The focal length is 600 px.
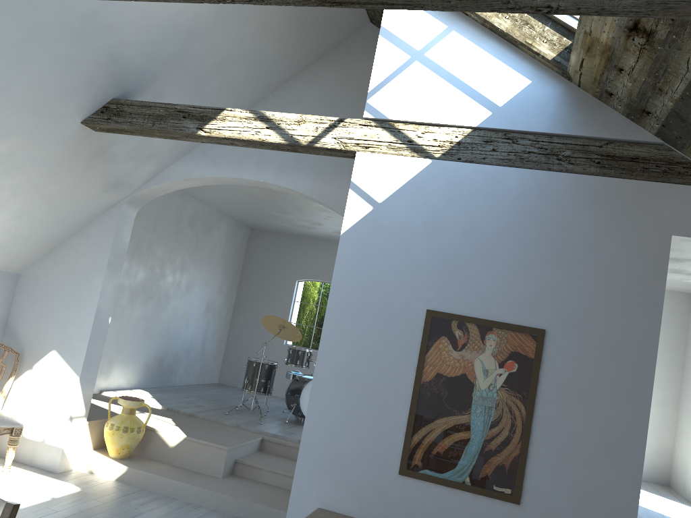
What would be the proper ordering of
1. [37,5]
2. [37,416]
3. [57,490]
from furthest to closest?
[37,416]
[57,490]
[37,5]

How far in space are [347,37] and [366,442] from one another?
12.5ft

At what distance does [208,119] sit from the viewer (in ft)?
14.9

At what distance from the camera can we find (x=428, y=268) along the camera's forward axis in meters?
3.91

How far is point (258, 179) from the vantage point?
5.76 meters

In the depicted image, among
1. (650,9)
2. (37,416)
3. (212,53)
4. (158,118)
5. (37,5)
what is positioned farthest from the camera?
(37,416)

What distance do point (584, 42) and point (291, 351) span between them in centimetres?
594

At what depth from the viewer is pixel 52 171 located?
5177 millimetres

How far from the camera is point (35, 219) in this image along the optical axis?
5.62 metres

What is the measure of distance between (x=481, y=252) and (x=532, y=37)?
56.7 inches

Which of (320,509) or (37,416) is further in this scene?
(37,416)

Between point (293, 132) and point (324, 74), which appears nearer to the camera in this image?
point (293, 132)

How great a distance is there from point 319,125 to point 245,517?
143 inches

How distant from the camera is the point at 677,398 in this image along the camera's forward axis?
9111 mm

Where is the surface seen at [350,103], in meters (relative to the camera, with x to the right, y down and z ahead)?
(0.05, -1.47, 5.64)

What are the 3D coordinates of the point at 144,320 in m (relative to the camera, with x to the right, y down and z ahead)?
(-2.87, 0.87, 8.52)

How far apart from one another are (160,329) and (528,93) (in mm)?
6745

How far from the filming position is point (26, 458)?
5.88 m

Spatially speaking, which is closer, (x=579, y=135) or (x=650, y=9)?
(x=650, y=9)

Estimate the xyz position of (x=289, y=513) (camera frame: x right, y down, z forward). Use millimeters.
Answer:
(-365, 1649, 3875)

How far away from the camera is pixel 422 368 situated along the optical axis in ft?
12.5

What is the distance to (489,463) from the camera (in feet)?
11.9

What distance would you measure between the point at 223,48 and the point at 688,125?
3.51 meters
